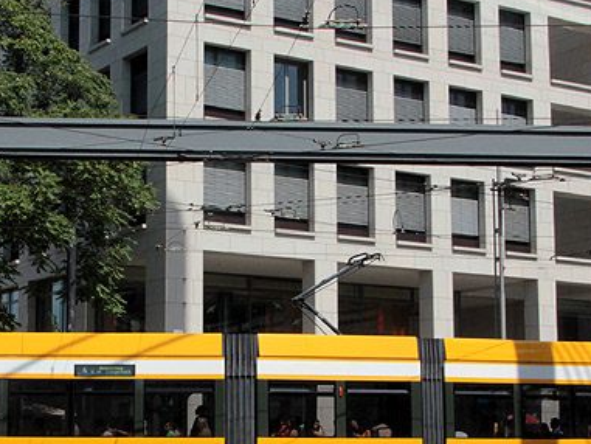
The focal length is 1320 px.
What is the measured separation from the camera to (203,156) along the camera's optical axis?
2356 centimetres

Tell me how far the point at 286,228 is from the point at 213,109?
4.30m

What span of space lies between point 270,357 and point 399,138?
4.74 m

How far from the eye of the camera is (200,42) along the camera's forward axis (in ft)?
130

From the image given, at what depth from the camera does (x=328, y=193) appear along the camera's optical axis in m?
41.1

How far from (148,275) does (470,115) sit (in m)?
13.1

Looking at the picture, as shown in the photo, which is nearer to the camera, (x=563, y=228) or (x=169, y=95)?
(x=169, y=95)

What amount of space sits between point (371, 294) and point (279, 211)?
667 centimetres

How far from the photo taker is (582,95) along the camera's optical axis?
1897 inches

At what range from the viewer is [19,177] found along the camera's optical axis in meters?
30.0

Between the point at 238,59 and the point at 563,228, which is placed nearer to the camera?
the point at 238,59

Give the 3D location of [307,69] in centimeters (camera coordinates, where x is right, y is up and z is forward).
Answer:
(38, 484, 4199)

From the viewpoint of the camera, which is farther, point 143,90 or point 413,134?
point 143,90

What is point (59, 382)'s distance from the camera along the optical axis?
958 inches

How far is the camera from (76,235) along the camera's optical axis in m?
32.9

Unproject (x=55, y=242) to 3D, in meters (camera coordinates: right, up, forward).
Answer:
(-5.56, -0.48, 30.22)

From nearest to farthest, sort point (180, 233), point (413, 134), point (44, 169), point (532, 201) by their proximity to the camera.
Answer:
point (413, 134) < point (44, 169) < point (180, 233) < point (532, 201)

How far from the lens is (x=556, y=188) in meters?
46.7

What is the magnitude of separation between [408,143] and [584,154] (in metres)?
3.29

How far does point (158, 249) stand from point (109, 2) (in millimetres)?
9683

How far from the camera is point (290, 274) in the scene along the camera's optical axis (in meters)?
43.5

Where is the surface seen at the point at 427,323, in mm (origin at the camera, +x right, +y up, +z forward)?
(4322, -3345, 43687)

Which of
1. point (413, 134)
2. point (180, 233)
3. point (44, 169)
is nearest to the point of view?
point (413, 134)
